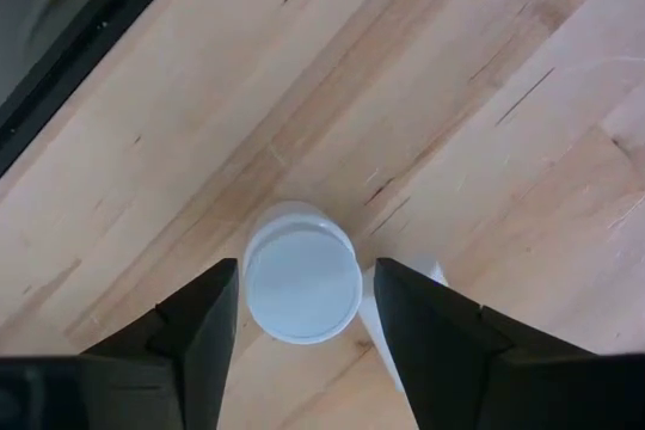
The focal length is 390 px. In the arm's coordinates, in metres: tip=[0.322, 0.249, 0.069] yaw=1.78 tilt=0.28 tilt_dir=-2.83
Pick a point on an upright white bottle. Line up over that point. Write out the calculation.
Upright white bottle: pixel (302, 284)
Spot straight below the gripper: (316, 274)
Gap right in the picture ≈ -0.005 m
Gap up in the picture ≈ -0.003 m
Picture right, in the arm's axes = (cos(yaw), sin(yaw)) = (cos(1.78), sin(1.78)) = (-0.208, 0.978)
Picture up, in the arm's axes = (-sin(yaw), cos(yaw)) = (-0.978, -0.208)
Move = gap right × picture right + gap up × picture up = -0.005 × (-0.208, 0.978) + (-0.003) × (-0.978, -0.208) = (0.004, -0.004) m
Goal = tip + move = (0.322, 0.249) + (0.004, -0.004) = (0.326, 0.245) m
Distance to move = √(0.004² + (-0.004)²) = 0.006 m
Lined up before the move (within 0.02 m)? 0.006 < 0.02, so yes
